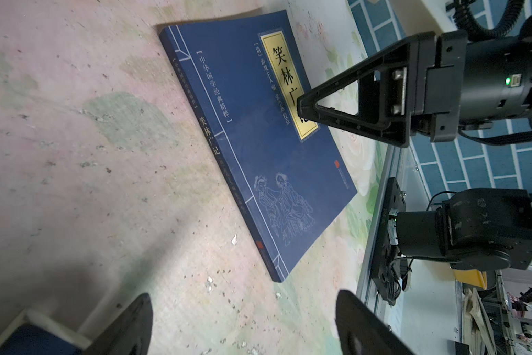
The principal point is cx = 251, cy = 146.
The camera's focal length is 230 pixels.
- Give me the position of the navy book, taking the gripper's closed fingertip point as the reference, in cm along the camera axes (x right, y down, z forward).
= [-0.6, -12.9, 8.7]
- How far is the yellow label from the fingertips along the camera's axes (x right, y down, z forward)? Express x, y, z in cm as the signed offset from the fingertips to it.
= [2.9, -16.1, 12.2]
